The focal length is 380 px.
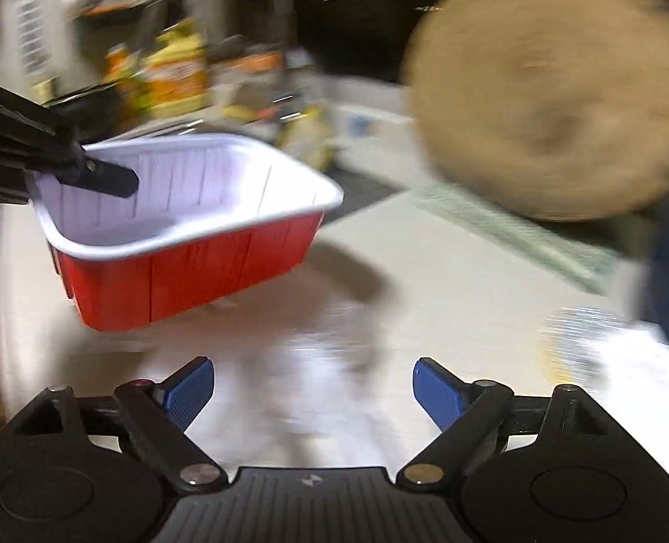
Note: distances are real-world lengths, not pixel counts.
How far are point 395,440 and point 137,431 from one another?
0.560 feet

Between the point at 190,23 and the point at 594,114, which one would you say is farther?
the point at 190,23

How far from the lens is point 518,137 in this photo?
0.37 metres

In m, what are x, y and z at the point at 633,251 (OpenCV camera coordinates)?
(0.369, -0.025, 0.360)

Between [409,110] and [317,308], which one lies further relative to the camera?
[409,110]

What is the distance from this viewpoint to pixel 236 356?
252 millimetres

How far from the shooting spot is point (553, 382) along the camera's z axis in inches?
9.15

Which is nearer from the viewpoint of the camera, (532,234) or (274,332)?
(274,332)

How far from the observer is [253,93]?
771mm

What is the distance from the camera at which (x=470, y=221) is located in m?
0.40

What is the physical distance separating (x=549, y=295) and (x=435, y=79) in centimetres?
31.0

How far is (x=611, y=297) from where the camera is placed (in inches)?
12.02

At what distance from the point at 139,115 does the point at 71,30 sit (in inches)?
12.86

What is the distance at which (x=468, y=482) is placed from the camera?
0.180ft

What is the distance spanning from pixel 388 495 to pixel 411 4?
1.858 ft

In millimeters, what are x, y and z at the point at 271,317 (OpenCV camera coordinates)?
(-48, 35, 285)

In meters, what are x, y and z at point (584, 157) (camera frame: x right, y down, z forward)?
(0.258, -0.116, 0.316)

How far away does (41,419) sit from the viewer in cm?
6.4

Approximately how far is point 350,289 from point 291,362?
0.09 meters

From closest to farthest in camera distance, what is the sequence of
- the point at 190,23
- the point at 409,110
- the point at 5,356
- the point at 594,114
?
the point at 5,356 → the point at 594,114 → the point at 409,110 → the point at 190,23

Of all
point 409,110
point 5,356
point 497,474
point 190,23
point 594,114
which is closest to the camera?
point 497,474

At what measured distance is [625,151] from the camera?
280mm

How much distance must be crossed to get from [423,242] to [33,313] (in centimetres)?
38.8
